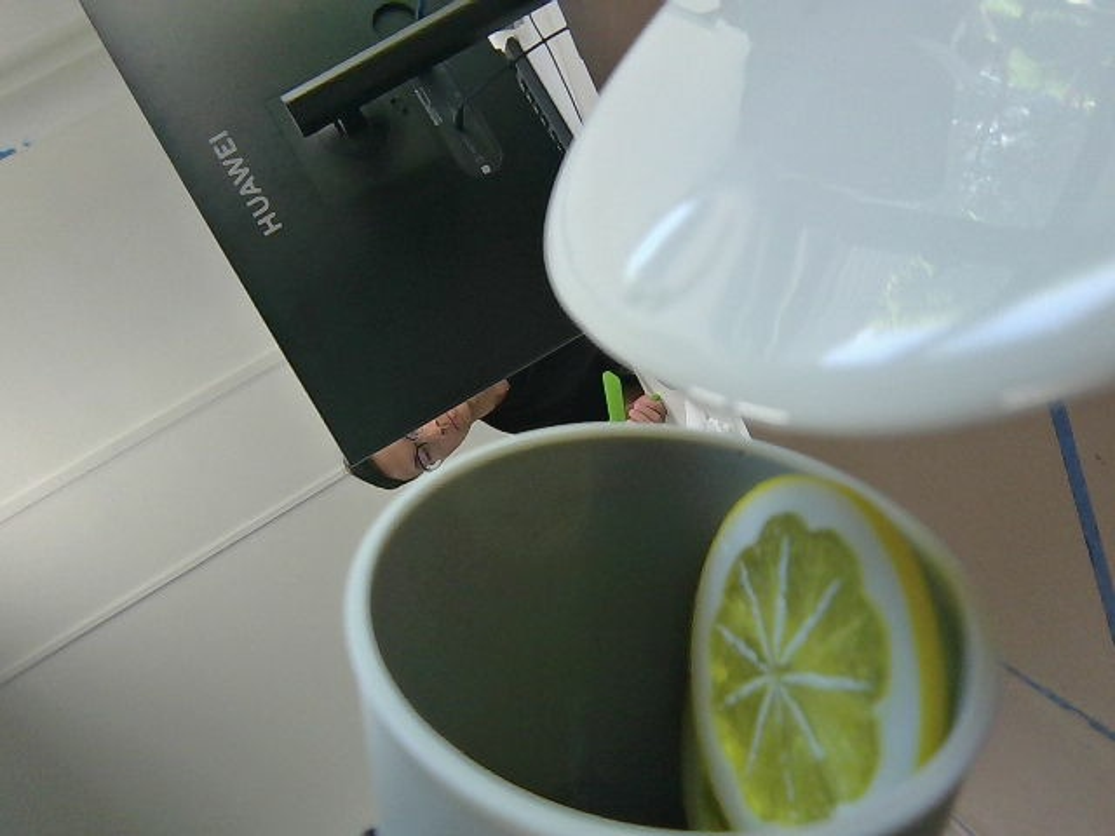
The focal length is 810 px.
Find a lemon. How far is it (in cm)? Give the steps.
Location: (819, 695)
Endpoints: (692, 649), (944, 658)
Span in pixels = √((944 - 692)² + (658 - 649)²) = 252 px
Real span ≈ 3.7 cm
Distance from the camera = focal length × real span / span in pixels = 810 × 3.7 / 252 = 11.9 cm
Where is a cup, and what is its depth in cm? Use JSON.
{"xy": [520, 591], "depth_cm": 13.6}
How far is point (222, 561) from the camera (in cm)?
263.0
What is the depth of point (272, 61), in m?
0.752
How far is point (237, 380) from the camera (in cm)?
251.6
